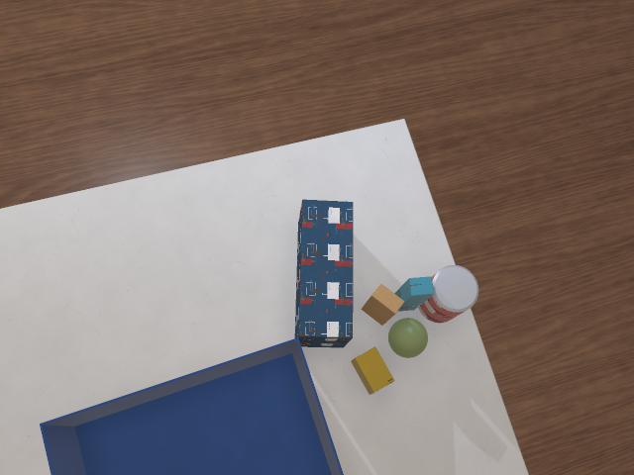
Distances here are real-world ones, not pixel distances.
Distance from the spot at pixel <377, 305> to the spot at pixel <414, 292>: 2.6 inches
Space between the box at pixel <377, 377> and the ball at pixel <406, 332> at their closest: 1.0 inches
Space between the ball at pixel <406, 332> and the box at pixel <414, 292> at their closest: 0.7 inches
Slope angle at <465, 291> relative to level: 0°
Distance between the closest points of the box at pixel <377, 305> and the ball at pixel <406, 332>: 0.4 inches
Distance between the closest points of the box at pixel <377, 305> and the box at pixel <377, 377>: 1.8 inches
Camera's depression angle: 73°
